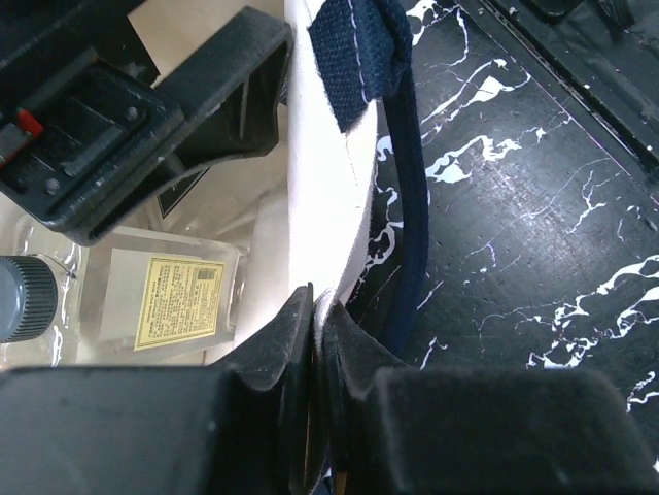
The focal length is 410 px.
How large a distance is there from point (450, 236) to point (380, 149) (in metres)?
0.082

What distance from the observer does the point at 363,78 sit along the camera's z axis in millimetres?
115

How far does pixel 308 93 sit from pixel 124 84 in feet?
0.192

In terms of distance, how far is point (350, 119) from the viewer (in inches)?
4.87

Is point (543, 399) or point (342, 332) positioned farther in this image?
point (342, 332)

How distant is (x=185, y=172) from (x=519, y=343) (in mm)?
228

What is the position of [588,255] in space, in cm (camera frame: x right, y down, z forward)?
(16.6, 0.3, 25.0)

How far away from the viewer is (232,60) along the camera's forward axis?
0.439 feet

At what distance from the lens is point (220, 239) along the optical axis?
294 millimetres

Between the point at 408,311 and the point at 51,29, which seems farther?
the point at 408,311

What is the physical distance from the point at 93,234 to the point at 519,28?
0.967 ft

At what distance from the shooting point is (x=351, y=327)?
0.105m

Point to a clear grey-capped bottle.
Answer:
(165, 299)

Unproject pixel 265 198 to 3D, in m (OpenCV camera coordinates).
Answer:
(-0.042, -0.038, 0.296)

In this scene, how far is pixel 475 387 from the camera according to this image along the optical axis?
1.28 inches

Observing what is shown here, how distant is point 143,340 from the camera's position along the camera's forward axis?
0.226 meters

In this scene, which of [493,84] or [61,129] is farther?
[493,84]

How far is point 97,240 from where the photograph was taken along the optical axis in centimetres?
12.2
